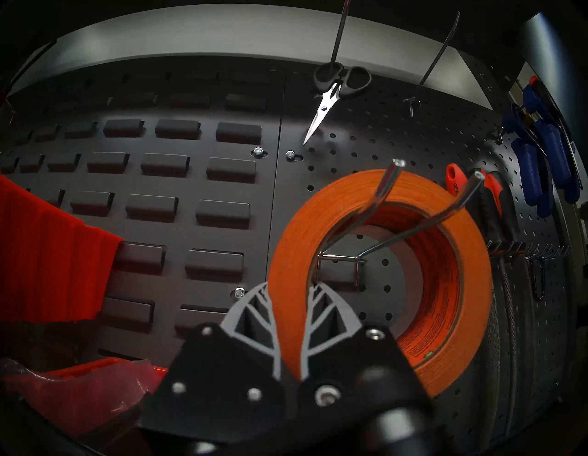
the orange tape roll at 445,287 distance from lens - 11.1 cm.
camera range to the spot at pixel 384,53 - 53.1 cm.
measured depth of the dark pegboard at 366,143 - 26.6 cm.
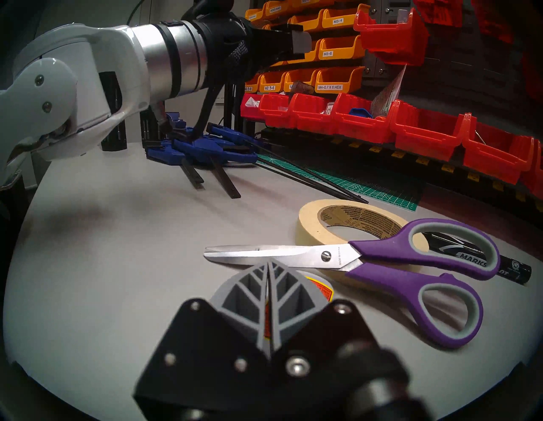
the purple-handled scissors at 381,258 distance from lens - 12.8 cm.
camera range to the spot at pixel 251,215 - 23.2 cm.
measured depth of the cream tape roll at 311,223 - 17.6 cm.
